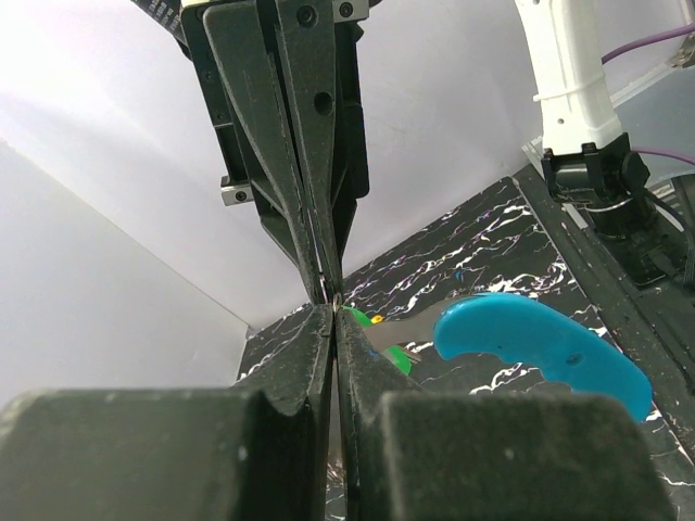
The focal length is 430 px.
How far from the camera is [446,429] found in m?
0.032

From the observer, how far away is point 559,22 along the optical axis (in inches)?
15.73

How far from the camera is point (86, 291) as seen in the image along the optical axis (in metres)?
0.785

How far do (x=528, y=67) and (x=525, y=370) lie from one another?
483 mm

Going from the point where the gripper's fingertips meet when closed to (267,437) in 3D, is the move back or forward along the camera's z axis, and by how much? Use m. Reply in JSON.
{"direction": "back", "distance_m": 0.114}

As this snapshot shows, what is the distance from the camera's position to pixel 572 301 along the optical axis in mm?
519

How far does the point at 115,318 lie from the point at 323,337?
0.821 meters

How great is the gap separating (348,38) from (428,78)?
0.562 m

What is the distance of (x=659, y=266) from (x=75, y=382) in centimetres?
84.6

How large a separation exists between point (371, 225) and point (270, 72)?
0.724 meters

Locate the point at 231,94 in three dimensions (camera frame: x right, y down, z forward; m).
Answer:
(-0.043, -0.067, 0.168)

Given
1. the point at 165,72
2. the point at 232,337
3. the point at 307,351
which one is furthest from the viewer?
the point at 232,337

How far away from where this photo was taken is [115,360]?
2.523 ft

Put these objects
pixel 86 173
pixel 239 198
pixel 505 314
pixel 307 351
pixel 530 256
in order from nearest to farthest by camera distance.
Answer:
pixel 307 351
pixel 505 314
pixel 239 198
pixel 530 256
pixel 86 173

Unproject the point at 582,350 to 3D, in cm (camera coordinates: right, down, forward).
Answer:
(9.2, 3.2, 15.9)

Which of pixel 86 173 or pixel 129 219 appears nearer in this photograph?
pixel 86 173

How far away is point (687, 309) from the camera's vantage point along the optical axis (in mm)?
428

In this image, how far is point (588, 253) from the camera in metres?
0.553

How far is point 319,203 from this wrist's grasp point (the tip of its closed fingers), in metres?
0.048

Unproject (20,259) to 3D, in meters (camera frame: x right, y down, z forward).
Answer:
(-0.542, -0.007, 0.713)

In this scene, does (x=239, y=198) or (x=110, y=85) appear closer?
(x=239, y=198)

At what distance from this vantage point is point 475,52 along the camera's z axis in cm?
67.2

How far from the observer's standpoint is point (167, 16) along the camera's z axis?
22.6 centimetres

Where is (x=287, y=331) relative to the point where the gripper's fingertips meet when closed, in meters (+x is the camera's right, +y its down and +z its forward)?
(-0.114, 0.132, 0.799)

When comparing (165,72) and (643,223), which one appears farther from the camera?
(165,72)

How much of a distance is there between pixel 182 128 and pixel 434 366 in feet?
1.916

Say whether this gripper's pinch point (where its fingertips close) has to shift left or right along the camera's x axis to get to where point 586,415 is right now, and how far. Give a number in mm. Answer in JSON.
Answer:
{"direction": "right", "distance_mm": 21}
